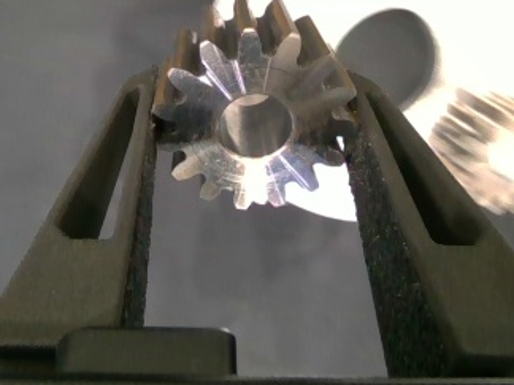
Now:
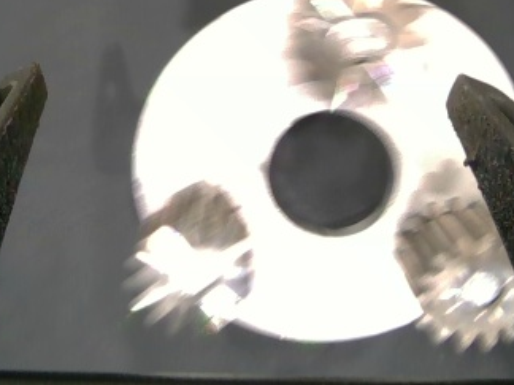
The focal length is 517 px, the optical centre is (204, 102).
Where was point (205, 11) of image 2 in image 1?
out of view
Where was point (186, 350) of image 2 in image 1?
[236, 238]
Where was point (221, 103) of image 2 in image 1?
out of view
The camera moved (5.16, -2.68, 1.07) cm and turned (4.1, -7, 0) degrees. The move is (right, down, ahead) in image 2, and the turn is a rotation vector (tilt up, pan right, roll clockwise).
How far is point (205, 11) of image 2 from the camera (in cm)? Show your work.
Same point in image 1: out of view, so can't triangulate
Estimated depth ≈ 18.7 cm
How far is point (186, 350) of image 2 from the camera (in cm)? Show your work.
Same point in image 1: (236, 238)
Lens distortion: small
With the camera's turn undone = (236, 238) rotated by (-4.1, 7, 0) degrees = (302, 281)
Parallax in x = 302 − 186 = 116 px
Pixels from centre = 302 − 204 = 98 px
Depth = (focal length × move right − pixels from centre × move ahead) ÷ parallax = (517 × 5.16 − 98 × 1.07) ÷ 116 = (2667.72 − 104.86) ÷ 116 = 2562.86 ÷ 116 = 22.1 cm
